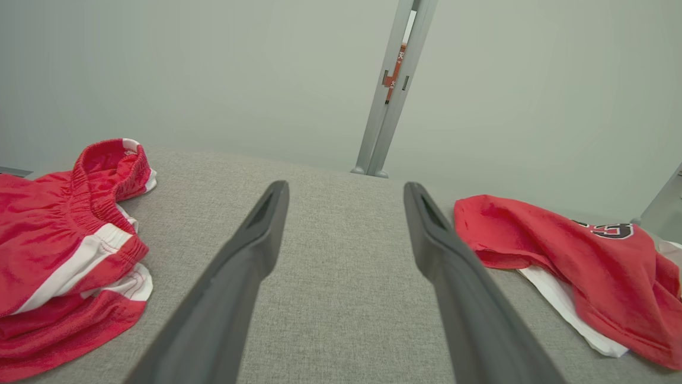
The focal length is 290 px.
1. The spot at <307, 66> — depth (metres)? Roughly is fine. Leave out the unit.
0.65
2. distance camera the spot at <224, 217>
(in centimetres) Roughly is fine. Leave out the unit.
31
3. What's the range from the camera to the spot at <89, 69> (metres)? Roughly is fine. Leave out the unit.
0.62
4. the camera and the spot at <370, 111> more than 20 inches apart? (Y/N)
Y
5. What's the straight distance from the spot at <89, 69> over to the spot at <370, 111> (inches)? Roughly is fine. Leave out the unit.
26
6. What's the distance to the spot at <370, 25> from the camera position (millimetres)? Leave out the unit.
616
